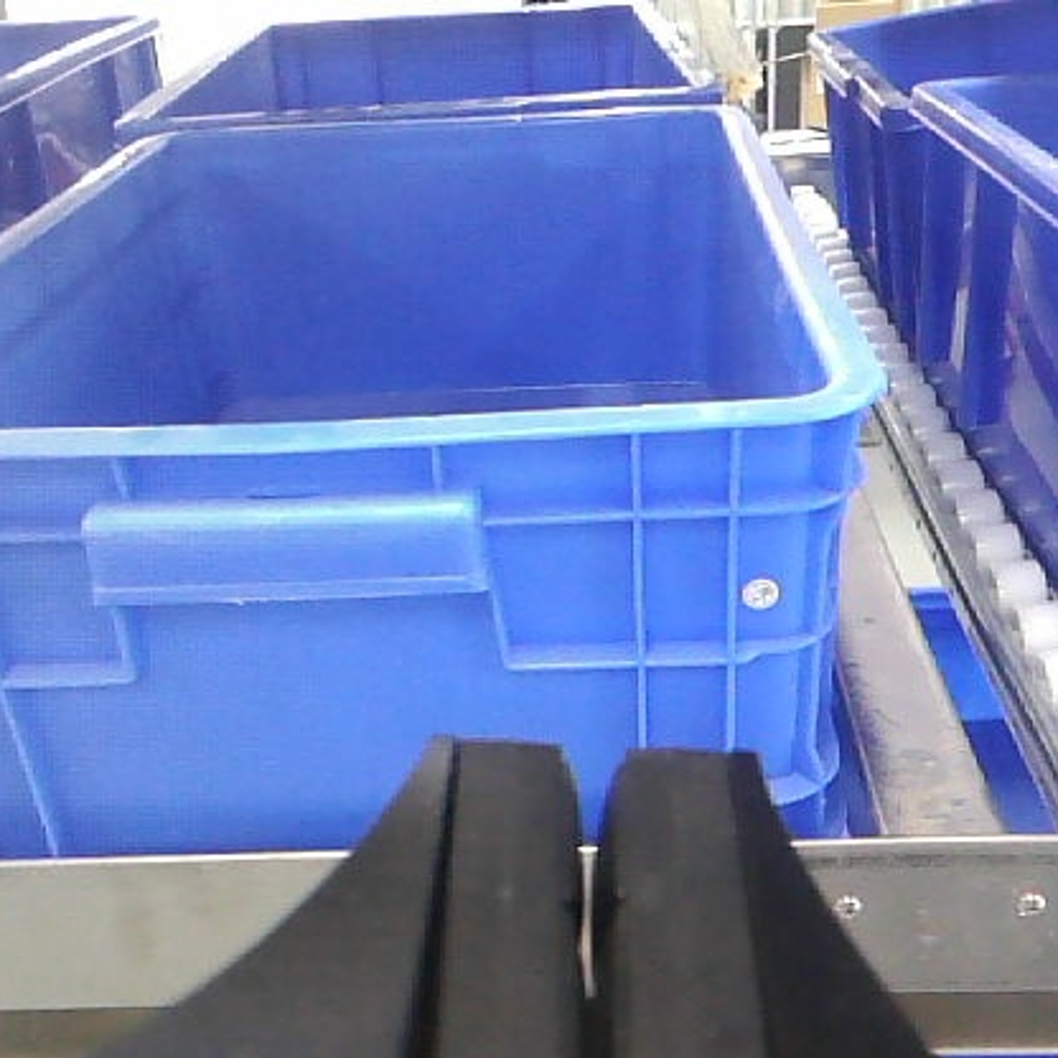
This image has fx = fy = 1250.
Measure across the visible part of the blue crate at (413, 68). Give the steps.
Real size ≈ 34.6 cm
Opposite edges: (176, 83), (686, 52)
Apparent size = √((686 − 176)² + (83 − 52)²) = 511 px
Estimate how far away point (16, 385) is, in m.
0.51
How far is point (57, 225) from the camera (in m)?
0.55
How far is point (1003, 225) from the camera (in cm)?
58.7
